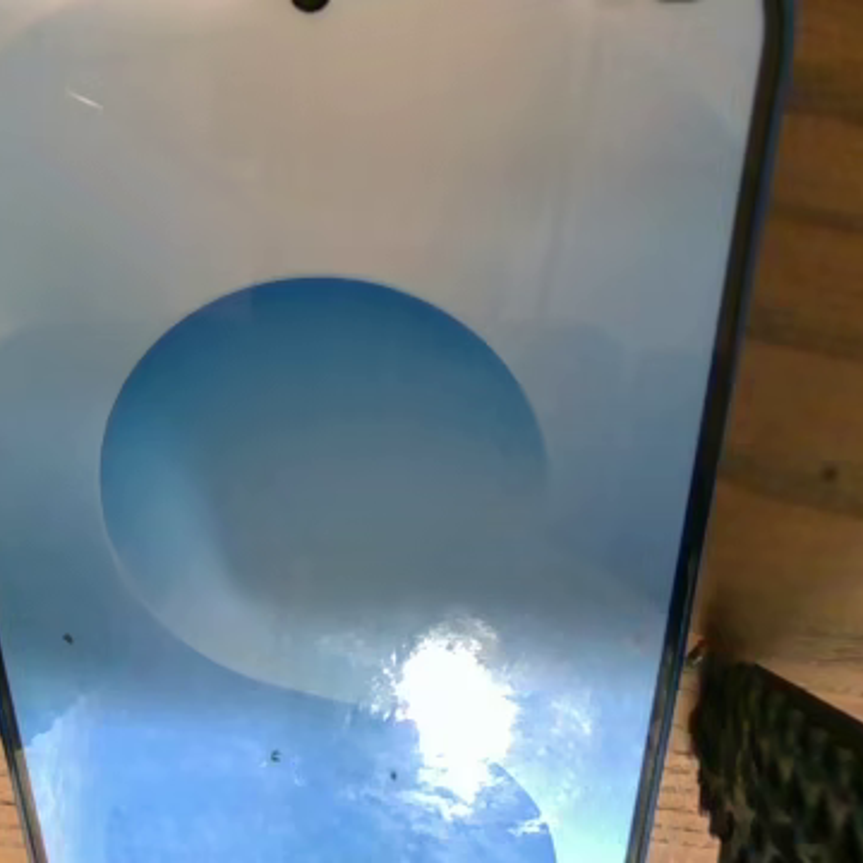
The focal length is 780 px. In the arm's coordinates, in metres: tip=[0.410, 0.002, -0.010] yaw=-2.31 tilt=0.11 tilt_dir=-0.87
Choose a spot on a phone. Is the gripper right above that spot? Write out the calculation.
Phone: pixel (324, 243)
Spot straight below the gripper: (331, 708)
Error right in the image ≈ -0.001 m
Error up in the image ≈ 0.057 m
Image right, in the arm's axes = (cos(yaw), sin(yaw)) = (cos(-2.31), sin(-2.31)) = (-0.674, -0.739)
Image up, in the arm's axes = (-sin(yaw), cos(yaw)) = (0.739, -0.674)
Move = error right × image right + error up × image up = -0.001 × (-0.674, -0.739) + 0.057 × (0.739, -0.674) = (0.043, -0.038) m
New position = tip + move = (0.410, 0.002) + (0.043, -0.038) = (0.453, -0.036) m
Distance to move = √(0.043² + (-0.038)²) = 0.057 m
Lined up (within 0.02 m)? 0.057 ≥ 0.02, so no
